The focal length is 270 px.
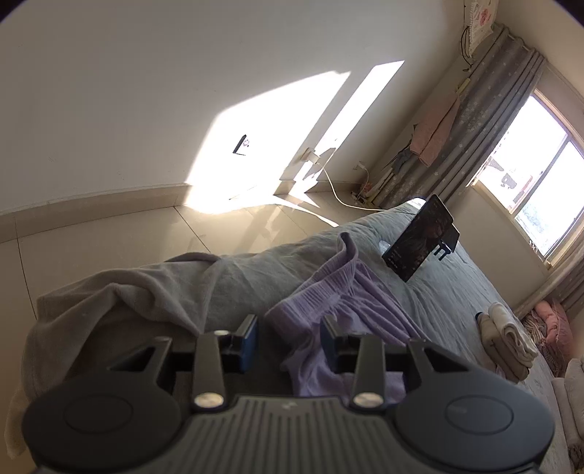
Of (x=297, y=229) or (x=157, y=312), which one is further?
(x=297, y=229)

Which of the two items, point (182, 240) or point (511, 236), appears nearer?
point (182, 240)

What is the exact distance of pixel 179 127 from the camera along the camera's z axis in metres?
0.731

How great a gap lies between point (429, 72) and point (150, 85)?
2.225 meters

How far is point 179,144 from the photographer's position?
31.08 inches

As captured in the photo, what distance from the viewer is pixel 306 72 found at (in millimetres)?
908

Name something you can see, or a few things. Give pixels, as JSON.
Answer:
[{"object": "stand", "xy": [450, 237]}]

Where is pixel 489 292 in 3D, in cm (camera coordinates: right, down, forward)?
(100.9, 18.1, 109.5)

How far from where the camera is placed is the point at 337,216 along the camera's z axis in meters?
1.885

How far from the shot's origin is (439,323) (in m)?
0.434

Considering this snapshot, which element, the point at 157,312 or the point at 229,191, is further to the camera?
the point at 229,191

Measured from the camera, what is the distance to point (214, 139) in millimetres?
887

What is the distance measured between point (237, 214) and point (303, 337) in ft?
3.604

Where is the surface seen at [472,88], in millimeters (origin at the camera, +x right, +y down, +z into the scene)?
(1740, -1594, 1776)

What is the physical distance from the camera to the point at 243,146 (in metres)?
1.029

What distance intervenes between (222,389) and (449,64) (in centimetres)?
299.6

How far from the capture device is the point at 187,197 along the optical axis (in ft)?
3.313

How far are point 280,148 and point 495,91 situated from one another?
2.281m
